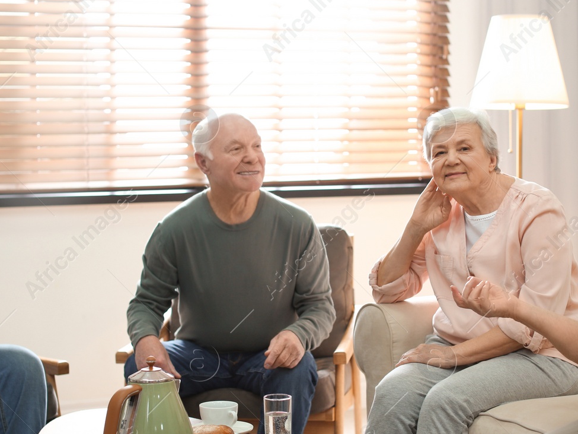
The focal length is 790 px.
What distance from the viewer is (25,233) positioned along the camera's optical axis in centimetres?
341

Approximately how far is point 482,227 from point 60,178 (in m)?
2.02

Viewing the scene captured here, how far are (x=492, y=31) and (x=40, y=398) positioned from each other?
213cm

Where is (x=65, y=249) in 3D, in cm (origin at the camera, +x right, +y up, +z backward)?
(-96, -14, -345)

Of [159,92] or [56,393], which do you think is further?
[159,92]

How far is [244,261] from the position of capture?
7.96ft

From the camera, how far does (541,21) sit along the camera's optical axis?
3082 mm

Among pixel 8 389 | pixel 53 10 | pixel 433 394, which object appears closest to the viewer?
pixel 433 394

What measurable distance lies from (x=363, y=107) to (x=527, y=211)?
181cm

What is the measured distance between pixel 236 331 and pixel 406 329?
0.52 m

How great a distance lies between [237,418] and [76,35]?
2.01 metres

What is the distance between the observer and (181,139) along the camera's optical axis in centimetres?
357

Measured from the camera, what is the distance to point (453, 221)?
2200 mm

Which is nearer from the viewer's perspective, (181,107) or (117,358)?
(117,358)

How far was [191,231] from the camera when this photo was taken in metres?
2.44

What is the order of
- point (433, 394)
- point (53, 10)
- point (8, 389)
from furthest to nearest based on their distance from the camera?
point (53, 10) > point (8, 389) > point (433, 394)

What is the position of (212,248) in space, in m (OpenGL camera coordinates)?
(-0.23, -0.10, -2.43)

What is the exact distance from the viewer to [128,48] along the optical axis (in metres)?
3.50

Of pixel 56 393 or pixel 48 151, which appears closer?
pixel 56 393

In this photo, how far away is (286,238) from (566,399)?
974mm

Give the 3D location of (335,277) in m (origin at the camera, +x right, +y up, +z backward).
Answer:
(0.16, -0.21, -2.77)

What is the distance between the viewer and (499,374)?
6.20ft

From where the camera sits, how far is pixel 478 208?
2148 millimetres
